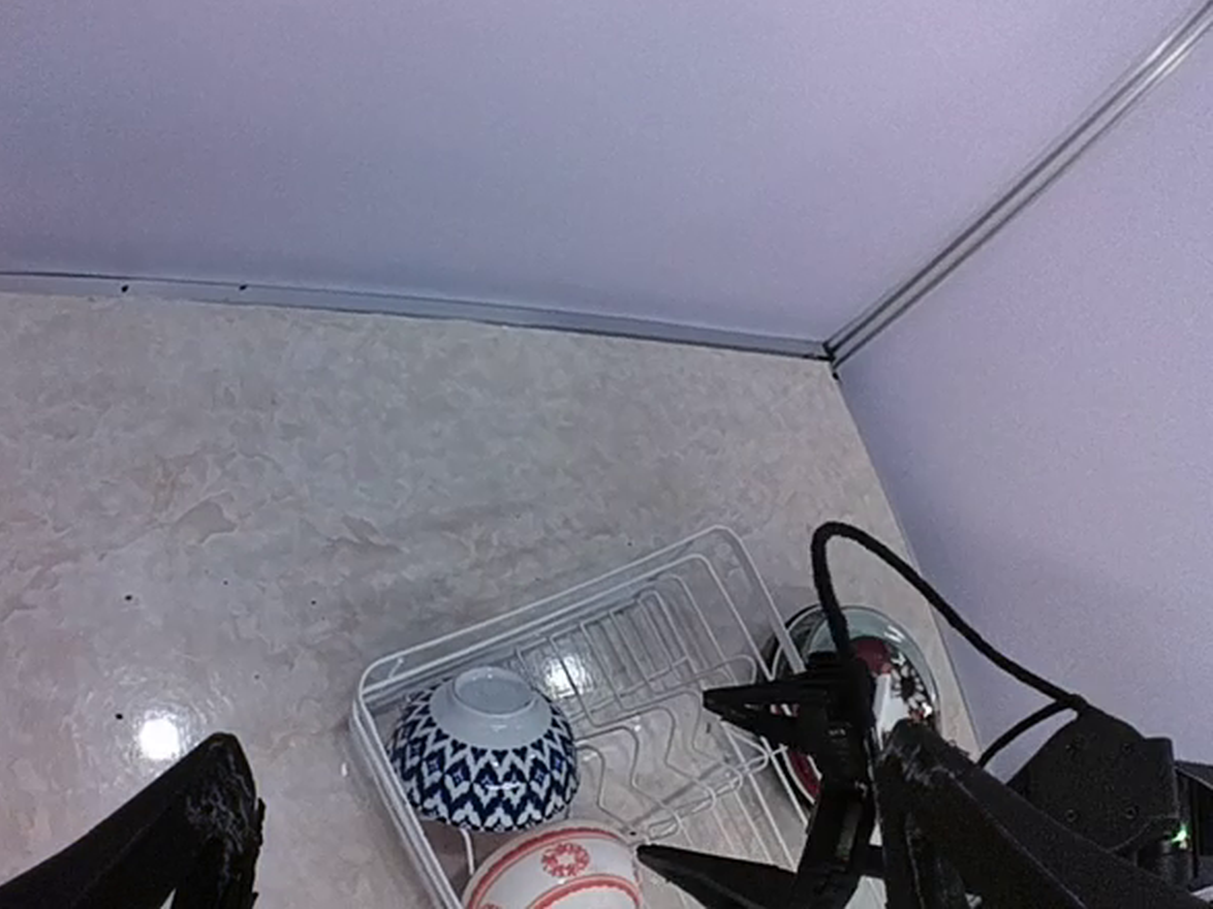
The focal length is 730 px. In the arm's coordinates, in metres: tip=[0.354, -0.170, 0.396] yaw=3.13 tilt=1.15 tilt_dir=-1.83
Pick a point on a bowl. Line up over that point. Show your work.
Bowl: at (480, 748)
Spot straight below the gripper: (265, 837)
Gap right in the image ~ 0.095 m
Gap up in the image ~ 0.055 m
Image right, in the arm's axes = (cos(yaw), sin(yaw)) = (cos(3.13), sin(3.13)) = (-1.000, 0.012)
Image up, in the arm's axes = (-sin(yaw), cos(yaw)) = (-0.012, -1.000)
Move = gap right * image right + gap up * image up = 0.095 * (-1.000, 0.012) + 0.055 * (-0.012, -1.000) = (-0.096, -0.054) m
Target = tip + move = (0.354, -0.170) + (-0.096, -0.054) = (0.258, -0.224) m
Length of the move = sqrt((-0.096)**2 + (-0.054)**2) = 0.110 m
Already lined up (within 0.02 m)? 0.110 >= 0.02, so no
